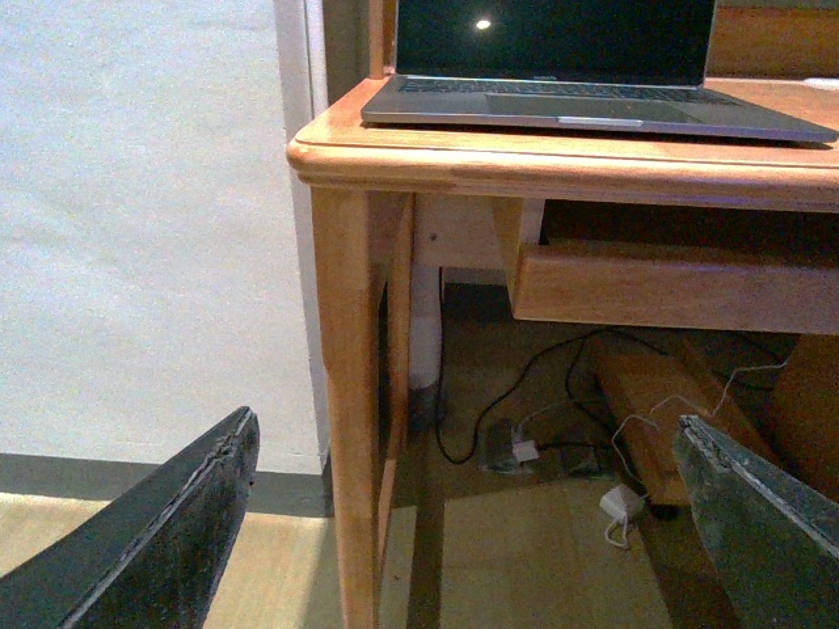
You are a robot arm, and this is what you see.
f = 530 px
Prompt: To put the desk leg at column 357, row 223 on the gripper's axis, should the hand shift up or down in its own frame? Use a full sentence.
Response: For pointing at the desk leg at column 357, row 223, the required vertical shift in the gripper frame is down.

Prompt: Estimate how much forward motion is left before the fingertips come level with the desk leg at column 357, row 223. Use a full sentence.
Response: Along where the gripper points, the separation between its tips and the desk leg at column 357, row 223 is 9.5 in.

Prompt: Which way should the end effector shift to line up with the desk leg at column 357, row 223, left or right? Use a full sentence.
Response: To line up with the desk leg at column 357, row 223, the gripper must shift left.

